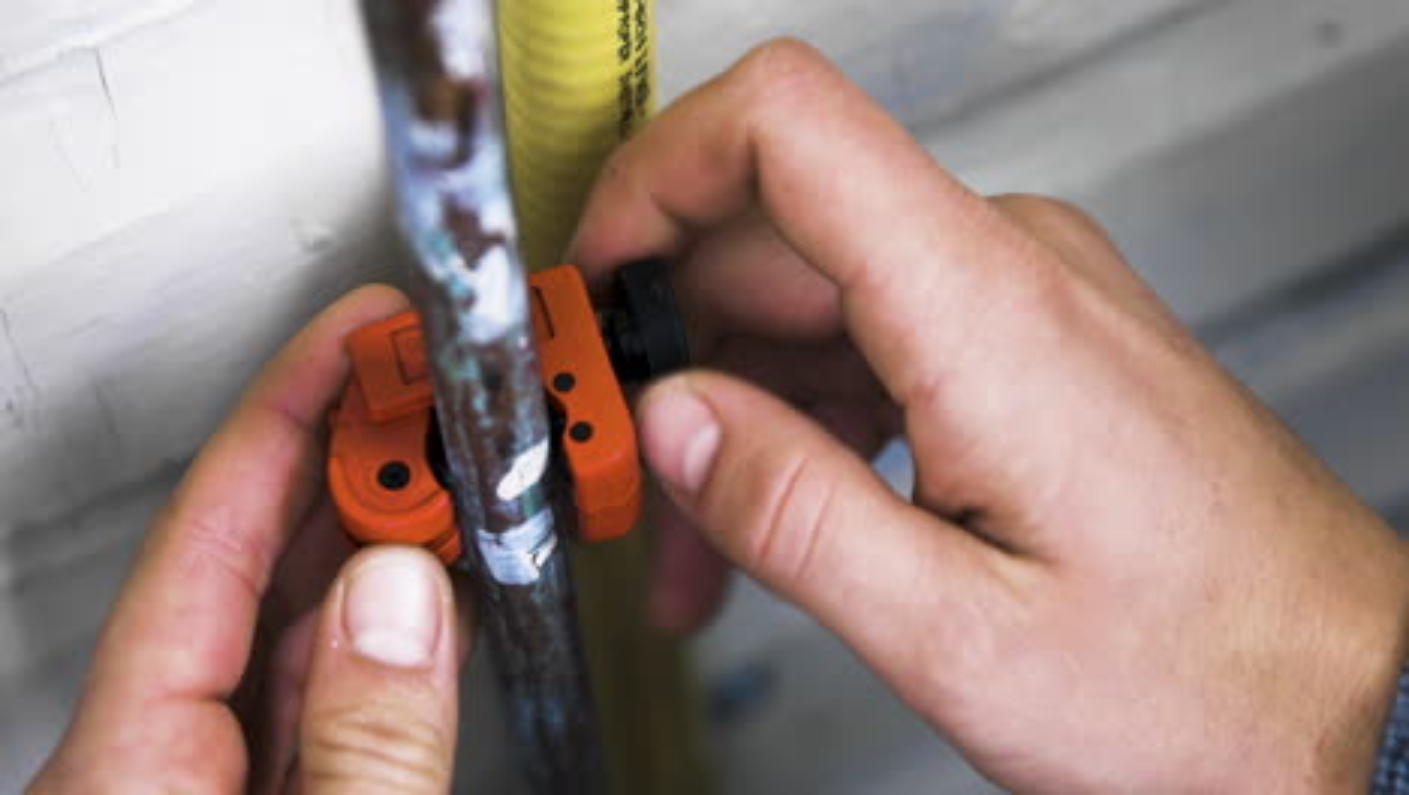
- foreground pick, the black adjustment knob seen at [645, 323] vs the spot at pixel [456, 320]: the spot at pixel [456, 320]
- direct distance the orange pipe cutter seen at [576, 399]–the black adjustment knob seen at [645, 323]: 0.9 inches
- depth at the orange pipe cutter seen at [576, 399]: 12.3 inches
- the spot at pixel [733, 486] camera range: 12.9 inches
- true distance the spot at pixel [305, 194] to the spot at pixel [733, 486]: 3.3 inches
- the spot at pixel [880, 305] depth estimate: 13.0 inches
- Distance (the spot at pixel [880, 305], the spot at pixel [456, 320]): 3.6 inches
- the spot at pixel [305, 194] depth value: 13.5 inches
